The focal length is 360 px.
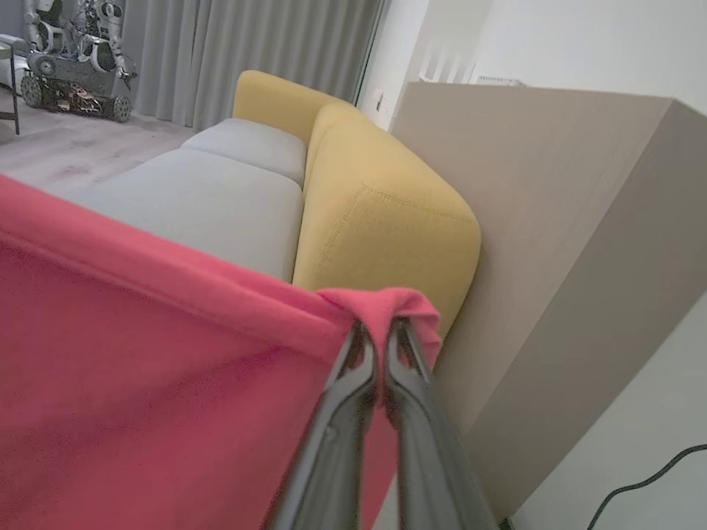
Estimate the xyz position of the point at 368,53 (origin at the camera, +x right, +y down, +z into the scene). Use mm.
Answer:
(140, -1906, 3413)

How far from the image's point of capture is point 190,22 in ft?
10.564

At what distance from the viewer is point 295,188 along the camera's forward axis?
1615 millimetres

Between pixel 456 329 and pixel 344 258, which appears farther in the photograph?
pixel 456 329

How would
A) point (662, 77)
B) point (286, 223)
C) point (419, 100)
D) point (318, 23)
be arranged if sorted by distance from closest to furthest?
point (662, 77)
point (286, 223)
point (419, 100)
point (318, 23)

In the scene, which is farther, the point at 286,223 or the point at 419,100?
the point at 419,100

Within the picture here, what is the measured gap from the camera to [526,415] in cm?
60.6

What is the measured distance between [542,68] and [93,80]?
3174 millimetres

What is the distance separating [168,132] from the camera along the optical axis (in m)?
3.168

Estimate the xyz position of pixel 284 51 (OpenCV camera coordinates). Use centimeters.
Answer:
(-60.0, -187.4, 336.3)

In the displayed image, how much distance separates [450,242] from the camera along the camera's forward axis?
626 millimetres

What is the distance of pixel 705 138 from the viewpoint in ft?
1.352

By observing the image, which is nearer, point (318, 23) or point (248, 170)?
point (248, 170)

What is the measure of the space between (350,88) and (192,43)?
1.380 m

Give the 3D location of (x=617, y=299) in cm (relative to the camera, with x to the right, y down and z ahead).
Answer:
(39.3, 5.1, 51.0)

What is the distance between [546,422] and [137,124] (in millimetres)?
3549

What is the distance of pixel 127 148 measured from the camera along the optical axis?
98.40 inches

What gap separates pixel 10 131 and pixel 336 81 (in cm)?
241.2

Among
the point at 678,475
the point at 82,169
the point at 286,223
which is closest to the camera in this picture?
the point at 678,475

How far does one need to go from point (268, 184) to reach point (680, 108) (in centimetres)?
126.8

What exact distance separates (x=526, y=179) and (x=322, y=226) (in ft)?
1.211

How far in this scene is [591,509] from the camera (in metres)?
0.589

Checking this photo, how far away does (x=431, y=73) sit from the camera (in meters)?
1.705
